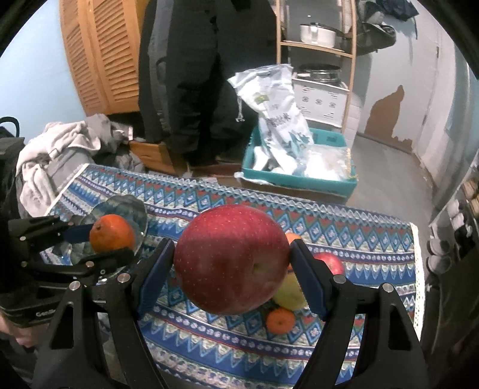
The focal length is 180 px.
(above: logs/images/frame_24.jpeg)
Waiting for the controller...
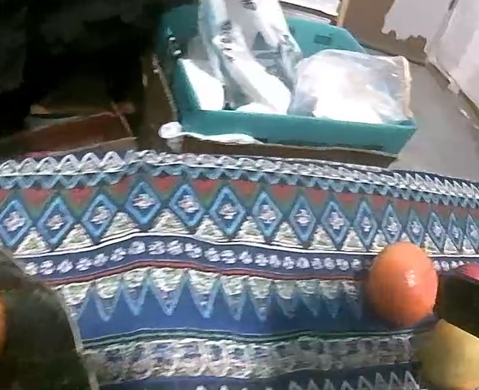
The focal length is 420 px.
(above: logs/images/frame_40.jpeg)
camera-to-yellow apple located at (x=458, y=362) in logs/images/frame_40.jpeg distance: 27.3 centimetres
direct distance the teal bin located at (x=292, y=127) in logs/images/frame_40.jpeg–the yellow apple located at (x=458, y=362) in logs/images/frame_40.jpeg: 33.0 centimetres
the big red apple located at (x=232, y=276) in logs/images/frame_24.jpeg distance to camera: 8.6 centimetres
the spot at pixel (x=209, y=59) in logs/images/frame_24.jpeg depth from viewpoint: 45.5 centimetres
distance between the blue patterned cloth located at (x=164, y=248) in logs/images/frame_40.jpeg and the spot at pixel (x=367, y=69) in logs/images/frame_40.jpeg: 42.3 centimetres
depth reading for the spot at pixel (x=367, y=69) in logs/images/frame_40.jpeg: 55.5 centimetres
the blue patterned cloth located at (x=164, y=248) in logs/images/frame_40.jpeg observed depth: 28.6 centimetres
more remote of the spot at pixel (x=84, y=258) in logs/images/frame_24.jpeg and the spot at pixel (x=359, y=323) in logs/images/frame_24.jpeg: The spot at pixel (x=359, y=323) in logs/images/frame_24.jpeg
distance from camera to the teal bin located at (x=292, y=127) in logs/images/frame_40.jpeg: 51.2 centimetres
